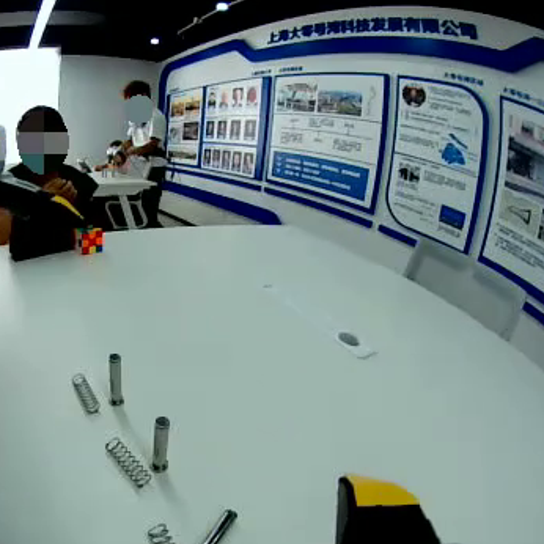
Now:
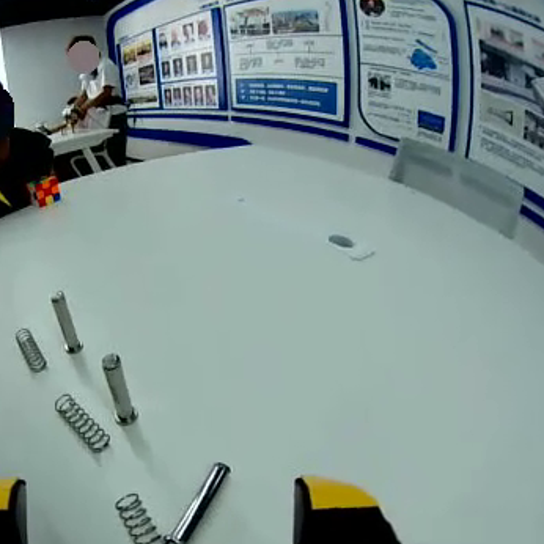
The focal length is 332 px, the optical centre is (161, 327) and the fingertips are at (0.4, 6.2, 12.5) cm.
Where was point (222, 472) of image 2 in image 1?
[231, 517]
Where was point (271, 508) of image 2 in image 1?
out of view
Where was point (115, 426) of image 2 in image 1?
[150, 471]
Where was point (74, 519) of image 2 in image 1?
[113, 539]
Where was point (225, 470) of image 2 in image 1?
[233, 516]
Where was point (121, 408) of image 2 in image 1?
[159, 458]
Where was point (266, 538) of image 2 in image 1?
out of view
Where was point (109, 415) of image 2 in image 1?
[145, 462]
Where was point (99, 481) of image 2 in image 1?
[138, 511]
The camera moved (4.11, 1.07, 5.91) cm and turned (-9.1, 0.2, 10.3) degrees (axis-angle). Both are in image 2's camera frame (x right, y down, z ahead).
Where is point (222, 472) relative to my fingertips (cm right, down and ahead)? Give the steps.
Same point in image 1: (231, 517)
Lens distortion: too large to triangulate
Depth by eye ≈ 18.4 cm
Right of the camera ≈ 3.7 cm
Down from the camera ≈ 8.7 cm
From the fingertips = (right, down, depth) - fingertips = (3.7, 8.7, 18.4) - (0.4, 6.2, 12.5) = (3.3, 2.5, 5.9) cm
Would closing now pinch that exact spot? no
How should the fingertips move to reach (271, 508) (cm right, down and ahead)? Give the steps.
Same point in image 1: out of view, so can't triangulate
Depth by eye ≈ 16.6 cm
Right of the camera ≈ 6.4 cm
Down from the camera ≈ 10.6 cm
From the fingertips = (right, down, depth) - fingertips = (6.4, 10.6, 16.6) - (0.4, 6.2, 12.5) = (6.0, 4.4, 4.1) cm
Would closing now pinch that exact spot? no
